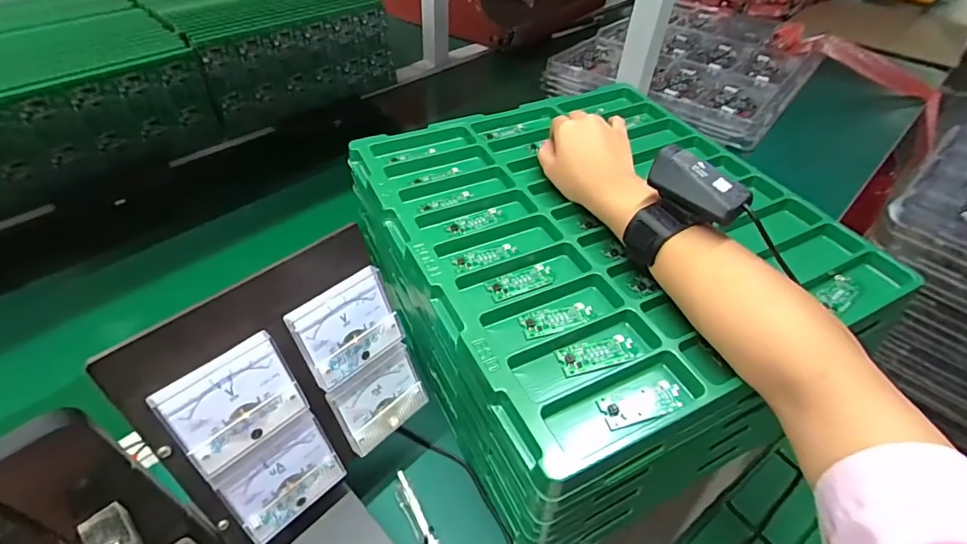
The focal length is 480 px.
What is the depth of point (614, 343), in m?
0.439
